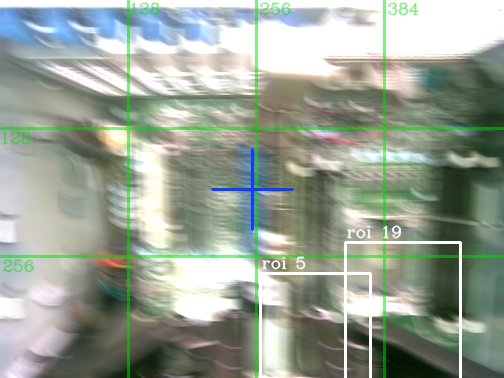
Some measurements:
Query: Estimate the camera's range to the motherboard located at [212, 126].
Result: About 26.2 cm.
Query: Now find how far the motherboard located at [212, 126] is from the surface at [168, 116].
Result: About 3.8 cm.
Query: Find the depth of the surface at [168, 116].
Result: About 26.0 cm.
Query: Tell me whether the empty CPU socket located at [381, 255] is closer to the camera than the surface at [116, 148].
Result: No.
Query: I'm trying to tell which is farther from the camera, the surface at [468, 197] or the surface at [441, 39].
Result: The surface at [468, 197].
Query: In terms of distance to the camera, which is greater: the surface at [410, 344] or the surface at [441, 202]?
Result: The surface at [441, 202].
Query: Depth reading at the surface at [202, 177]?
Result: About 26.4 cm.
